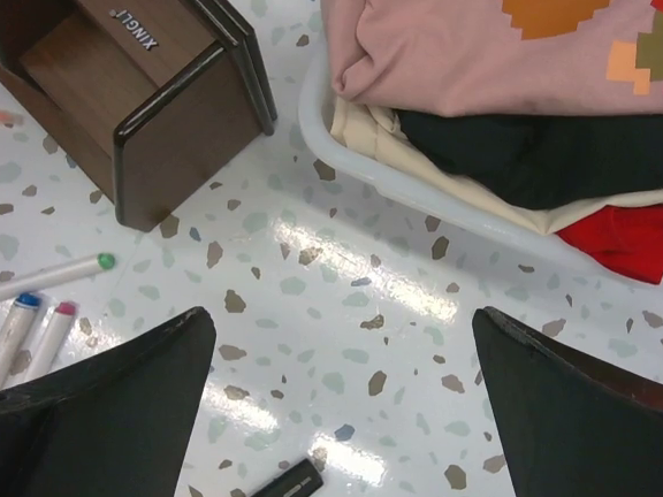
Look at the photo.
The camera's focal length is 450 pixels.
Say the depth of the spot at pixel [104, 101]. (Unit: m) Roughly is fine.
Approximately 0.27m.
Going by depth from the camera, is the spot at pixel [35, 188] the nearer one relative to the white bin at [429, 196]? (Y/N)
N
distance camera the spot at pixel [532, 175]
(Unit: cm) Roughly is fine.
Close to 26cm.
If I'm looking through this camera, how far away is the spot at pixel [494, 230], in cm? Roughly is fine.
It's roughly 26cm from the lens.
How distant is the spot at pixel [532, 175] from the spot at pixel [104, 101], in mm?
Around 253mm.
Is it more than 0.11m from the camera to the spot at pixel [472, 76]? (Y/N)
Y
